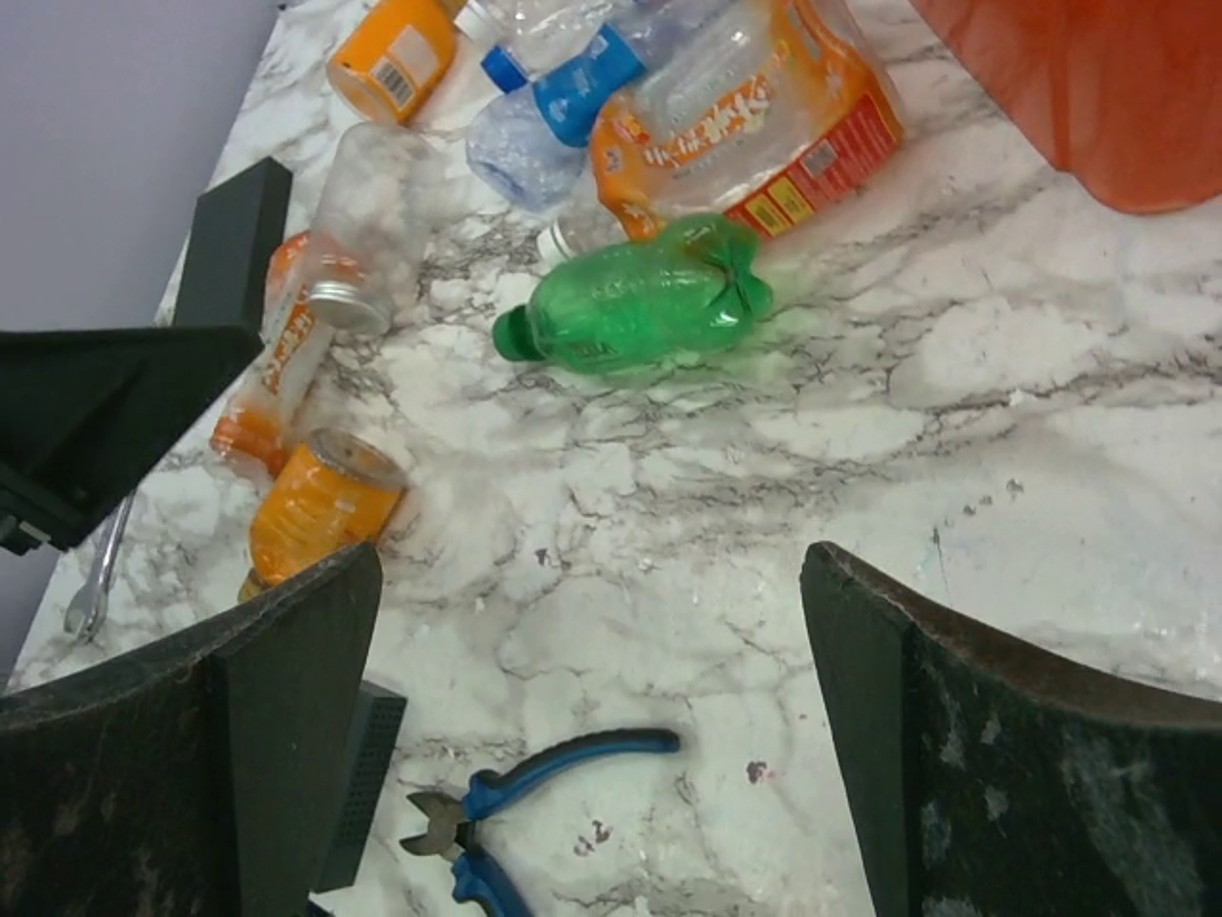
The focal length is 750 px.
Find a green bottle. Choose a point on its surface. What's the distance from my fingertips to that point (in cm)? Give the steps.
Where the fingertips would meet: at (587, 562), depth ≈ 14.9 cm
Green bottle: at (634, 304), depth ≈ 34.7 cm
Ahead = object depth - fingertip depth = 34.7 - 14.9 = 19.8 cm
Right of the fingertips ≈ 1.4 cm
Down from the fingertips ≈ -9.3 cm
Total distance = √(ahead² + right² + down²) = √(19.8² + 1.4² + (-9.3)²) = 21.9 cm
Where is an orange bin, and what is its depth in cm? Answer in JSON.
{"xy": [1104, 81], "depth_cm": 25.3}
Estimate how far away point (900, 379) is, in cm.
32.9
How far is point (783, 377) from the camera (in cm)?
35.7
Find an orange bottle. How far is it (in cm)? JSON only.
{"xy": [401, 48], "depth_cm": 53.9}
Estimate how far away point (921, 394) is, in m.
0.322
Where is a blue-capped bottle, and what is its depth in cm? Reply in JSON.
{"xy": [527, 142], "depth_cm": 44.9}
